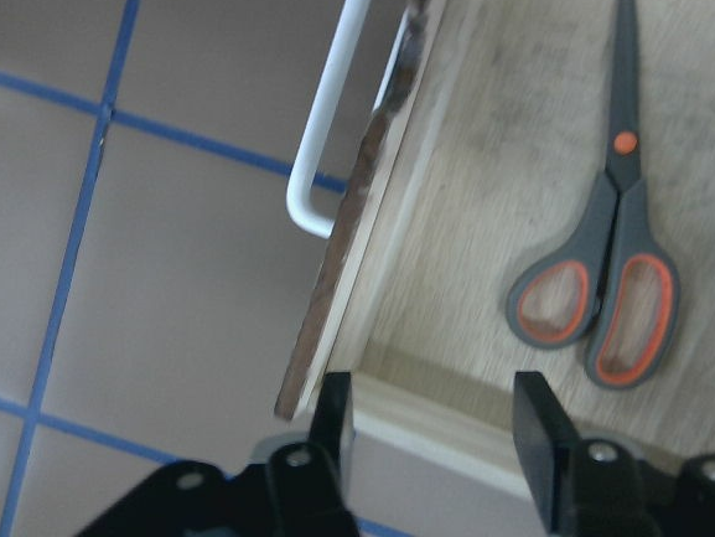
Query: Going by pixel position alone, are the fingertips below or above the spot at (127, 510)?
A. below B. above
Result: B. above
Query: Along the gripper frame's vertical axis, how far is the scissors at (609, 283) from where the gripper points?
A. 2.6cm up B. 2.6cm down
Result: A. 2.6cm up
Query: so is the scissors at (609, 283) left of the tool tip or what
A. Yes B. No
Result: B. No
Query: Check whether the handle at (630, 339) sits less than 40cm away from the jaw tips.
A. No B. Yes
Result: B. Yes
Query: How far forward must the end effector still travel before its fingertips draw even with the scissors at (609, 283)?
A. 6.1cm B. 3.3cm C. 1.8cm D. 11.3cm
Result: D. 11.3cm
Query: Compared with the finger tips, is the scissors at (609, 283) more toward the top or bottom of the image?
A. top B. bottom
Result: A. top
